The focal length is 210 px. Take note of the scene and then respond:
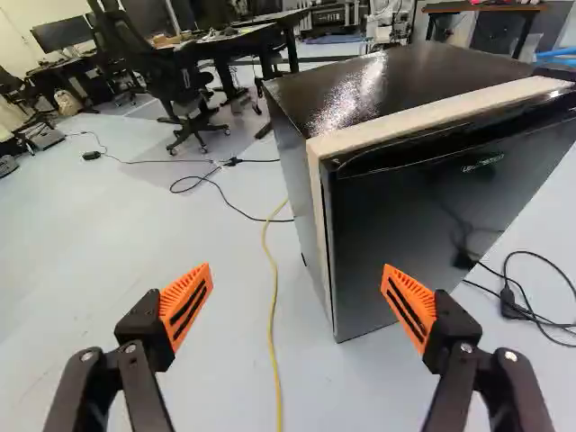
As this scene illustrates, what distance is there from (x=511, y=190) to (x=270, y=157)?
1.611m

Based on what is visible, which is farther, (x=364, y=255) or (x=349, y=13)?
(x=349, y=13)

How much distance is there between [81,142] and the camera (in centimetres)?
268.1

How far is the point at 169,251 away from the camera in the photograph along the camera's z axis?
123.6cm

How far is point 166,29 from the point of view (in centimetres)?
181.8

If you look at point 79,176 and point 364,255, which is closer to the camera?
point 364,255

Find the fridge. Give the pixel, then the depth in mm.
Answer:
[424,225], 387 mm

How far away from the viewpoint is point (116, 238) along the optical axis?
1380mm

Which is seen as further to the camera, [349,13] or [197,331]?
[349,13]

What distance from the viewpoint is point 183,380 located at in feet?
2.615

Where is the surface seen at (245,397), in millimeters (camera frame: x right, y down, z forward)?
(-182, 596, 737)

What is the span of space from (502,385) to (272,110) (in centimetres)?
53.7

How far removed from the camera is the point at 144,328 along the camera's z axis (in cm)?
10.7

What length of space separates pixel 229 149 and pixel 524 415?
85.48 inches

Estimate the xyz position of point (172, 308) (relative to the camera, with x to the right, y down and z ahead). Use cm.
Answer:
(-7.4, 4.9, 12.6)

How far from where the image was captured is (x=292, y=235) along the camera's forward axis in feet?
3.903

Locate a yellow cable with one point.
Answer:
[271, 316]

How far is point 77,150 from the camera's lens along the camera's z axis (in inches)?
99.43

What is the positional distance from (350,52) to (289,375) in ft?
14.702
